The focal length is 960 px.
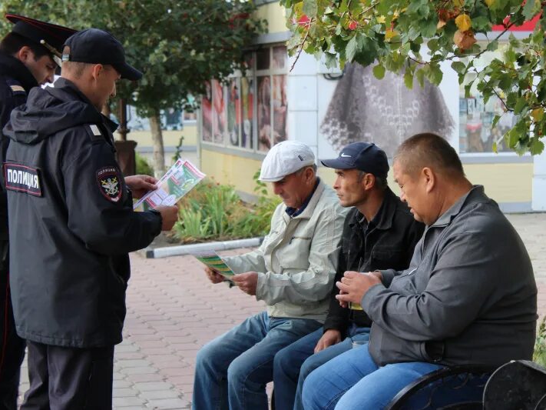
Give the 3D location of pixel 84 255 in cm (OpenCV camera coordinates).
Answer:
(-74, 20, 378)

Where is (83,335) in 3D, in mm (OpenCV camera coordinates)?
(-742, 508, 3773)

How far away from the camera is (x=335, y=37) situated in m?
3.92

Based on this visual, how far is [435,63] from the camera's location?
4465mm

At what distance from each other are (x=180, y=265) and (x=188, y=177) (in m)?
6.89

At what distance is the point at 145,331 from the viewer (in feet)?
25.7

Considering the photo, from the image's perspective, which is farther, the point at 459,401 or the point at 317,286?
the point at 317,286

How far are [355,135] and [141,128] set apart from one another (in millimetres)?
18475

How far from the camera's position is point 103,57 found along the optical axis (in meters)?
3.96

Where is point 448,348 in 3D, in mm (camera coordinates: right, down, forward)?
(646, 525, 3531)

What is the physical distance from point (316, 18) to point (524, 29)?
1085cm

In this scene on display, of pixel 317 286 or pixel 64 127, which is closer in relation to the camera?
pixel 64 127

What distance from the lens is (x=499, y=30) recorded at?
46.5 feet

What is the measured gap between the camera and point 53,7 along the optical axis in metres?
13.4

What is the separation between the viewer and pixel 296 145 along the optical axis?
15.8 ft

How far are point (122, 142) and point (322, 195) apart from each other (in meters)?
9.43

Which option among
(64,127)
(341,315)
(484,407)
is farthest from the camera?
(341,315)

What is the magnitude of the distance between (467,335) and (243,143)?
14.0 meters

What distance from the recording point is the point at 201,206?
13.2 meters

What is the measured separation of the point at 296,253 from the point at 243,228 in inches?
317

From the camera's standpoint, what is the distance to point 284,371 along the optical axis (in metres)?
4.45

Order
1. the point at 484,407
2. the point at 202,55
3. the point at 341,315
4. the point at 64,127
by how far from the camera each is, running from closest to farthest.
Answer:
the point at 484,407, the point at 64,127, the point at 341,315, the point at 202,55

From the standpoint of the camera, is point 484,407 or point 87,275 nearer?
point 484,407
